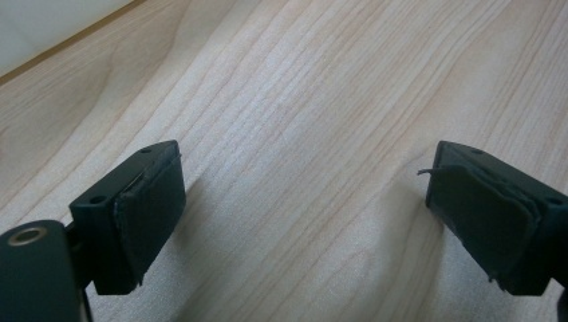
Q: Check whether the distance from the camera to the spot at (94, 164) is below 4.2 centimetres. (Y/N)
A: N
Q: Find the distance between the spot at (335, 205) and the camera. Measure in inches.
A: 3.9
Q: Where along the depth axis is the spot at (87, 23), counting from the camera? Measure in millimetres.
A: 128
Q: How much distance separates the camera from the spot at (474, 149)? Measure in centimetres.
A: 8.1
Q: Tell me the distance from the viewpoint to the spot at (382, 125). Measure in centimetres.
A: 11.2
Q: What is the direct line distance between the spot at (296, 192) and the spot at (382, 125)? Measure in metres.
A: 0.043
